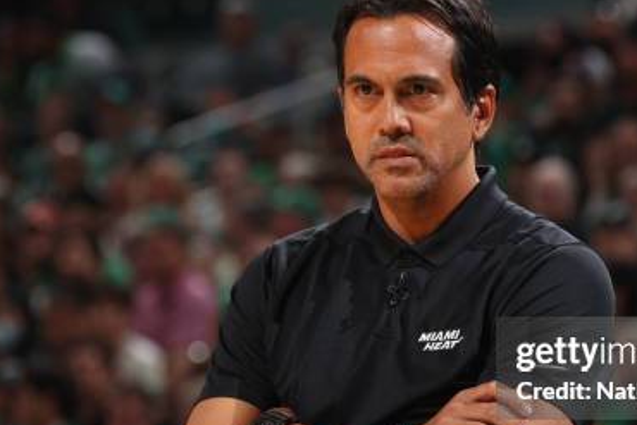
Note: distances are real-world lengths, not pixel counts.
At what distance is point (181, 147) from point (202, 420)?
16940mm

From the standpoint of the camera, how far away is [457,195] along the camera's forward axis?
5.71 m

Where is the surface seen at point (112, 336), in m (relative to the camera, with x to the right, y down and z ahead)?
(-0.94, 0.56, 16.63)

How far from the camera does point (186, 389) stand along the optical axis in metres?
15.7

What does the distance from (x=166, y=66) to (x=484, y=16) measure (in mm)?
20402

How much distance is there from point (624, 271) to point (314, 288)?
29.1 feet

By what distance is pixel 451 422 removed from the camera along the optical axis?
523 cm

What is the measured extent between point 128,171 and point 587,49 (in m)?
2.73

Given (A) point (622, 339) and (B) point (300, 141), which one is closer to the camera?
(A) point (622, 339)

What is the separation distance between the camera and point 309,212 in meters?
18.0

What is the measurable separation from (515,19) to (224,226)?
636 cm

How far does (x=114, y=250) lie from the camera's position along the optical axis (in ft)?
64.0

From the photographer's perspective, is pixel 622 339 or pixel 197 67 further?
pixel 197 67

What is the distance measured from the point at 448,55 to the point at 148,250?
11931mm

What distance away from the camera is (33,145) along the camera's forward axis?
24070 millimetres

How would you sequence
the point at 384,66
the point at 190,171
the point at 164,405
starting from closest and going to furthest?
1. the point at 384,66
2. the point at 164,405
3. the point at 190,171

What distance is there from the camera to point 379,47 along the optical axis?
5541mm

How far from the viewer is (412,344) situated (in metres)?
5.46

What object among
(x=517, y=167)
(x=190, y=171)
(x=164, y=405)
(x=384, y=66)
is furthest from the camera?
(x=190, y=171)

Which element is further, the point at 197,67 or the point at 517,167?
the point at 197,67

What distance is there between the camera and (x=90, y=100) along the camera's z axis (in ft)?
79.2

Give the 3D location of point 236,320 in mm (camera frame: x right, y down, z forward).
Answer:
(-131, 174, 5847)

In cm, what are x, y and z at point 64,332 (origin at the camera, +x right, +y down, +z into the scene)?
(-119, 56, 1712)
